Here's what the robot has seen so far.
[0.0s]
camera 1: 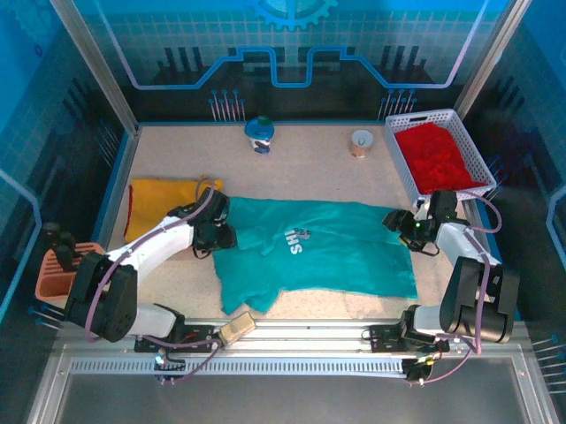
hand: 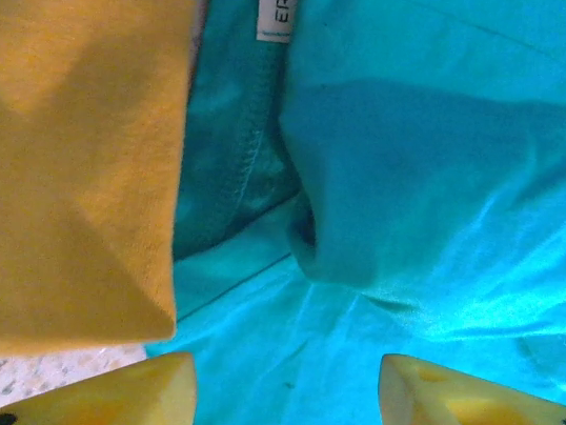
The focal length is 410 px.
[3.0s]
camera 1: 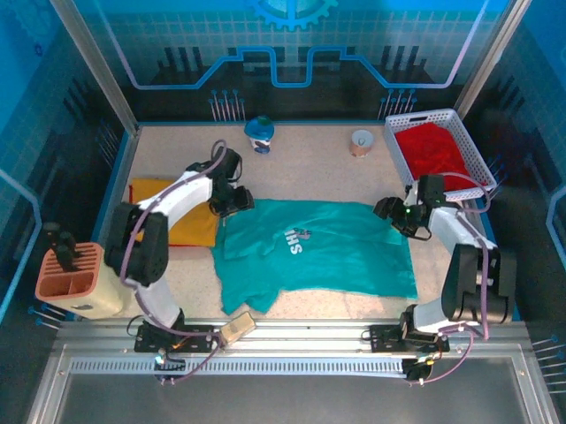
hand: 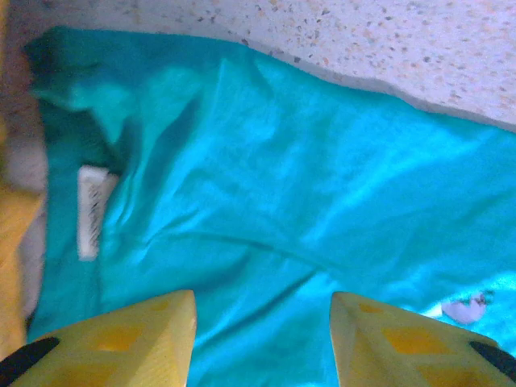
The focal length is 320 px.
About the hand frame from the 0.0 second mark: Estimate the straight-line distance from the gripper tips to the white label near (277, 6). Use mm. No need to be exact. 98
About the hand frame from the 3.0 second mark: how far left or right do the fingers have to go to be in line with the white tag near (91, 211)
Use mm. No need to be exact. left 76
